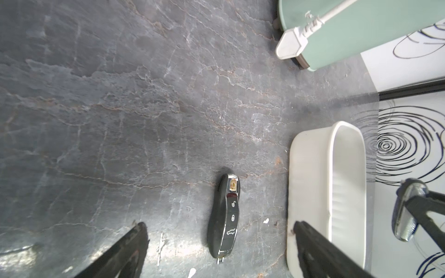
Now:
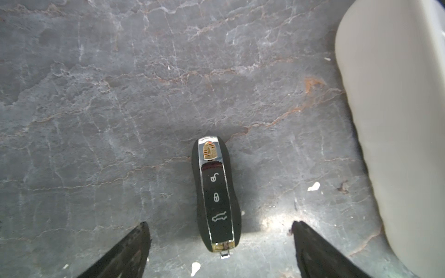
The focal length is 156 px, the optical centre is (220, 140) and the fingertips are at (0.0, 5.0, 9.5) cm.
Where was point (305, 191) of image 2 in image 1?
[262, 222]
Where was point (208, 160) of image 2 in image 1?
[231, 191]
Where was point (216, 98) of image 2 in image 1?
[238, 149]
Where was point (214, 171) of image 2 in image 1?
[233, 200]
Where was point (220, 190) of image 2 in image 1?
[236, 213]
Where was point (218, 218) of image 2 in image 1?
[230, 232]
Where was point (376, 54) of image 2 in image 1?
[308, 164]
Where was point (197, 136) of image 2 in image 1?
[222, 170]
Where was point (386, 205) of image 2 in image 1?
[291, 237]
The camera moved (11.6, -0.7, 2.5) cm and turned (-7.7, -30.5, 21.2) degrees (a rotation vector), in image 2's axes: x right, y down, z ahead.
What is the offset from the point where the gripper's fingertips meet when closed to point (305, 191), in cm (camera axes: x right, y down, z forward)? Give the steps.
Match in image 1: (262, 222)
Lens distortion: small
With the camera's turn undone = (262, 222) rotated by (7.7, 30.5, -21.2) degrees = (409, 179)
Shift in x = 409 − 305 = 104 px
Pixels from centre = 409 − 220 = 189 px
Depth = (focal length × move right − pixels from centre × move ahead) / shift = (156 × 11.6 − 189 × 2.5) / 104 = (1809.6 − 472.5) / 104 = 1337.1 / 104 = 12.9 cm
Right of the camera ≈ 7.0 cm
Down from the camera ≈ 3.9 cm
Offset = (right, down, depth) − fingertips = (7.0, 3.9, 12.9) − (0.0, 5.0, 9.5) = (7.0, -1.1, 3.4) cm
Would closing now pinch that exact spot? no
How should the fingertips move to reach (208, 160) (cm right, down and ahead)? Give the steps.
Match in image 1: (231, 191)
Lens distortion: small
With the camera's turn undone = (231, 191) rotated by (7.7, 30.5, -21.2) degrees = (342, 151)
Shift in x = 342 − 208 = 134 px
Pixels from centre = 342 − 220 = 122 px
Depth = (focal length × move right − pixels from centre × move ahead) / shift = (156 × 11.6 − 122 × 2.5) / 134 = (1809.6 − 305) / 134 = 1504.6 / 134 = 11.2 cm
Right of the camera = (x − centre x) × depth / focal length = (208 − 220) × 11.2 / 156 = -0.9 cm
Down from the camera = (y − centre y) × depth / focal length = (160 − 140) × 11.2 / 156 = 1.4 cm
Offset = (right, down, depth) − fingertips = (-0.9, 1.4, 11.2) − (0.0, 5.0, 9.5) = (-0.9, -3.6, 1.7) cm
Would closing now pinch that exact spot? no
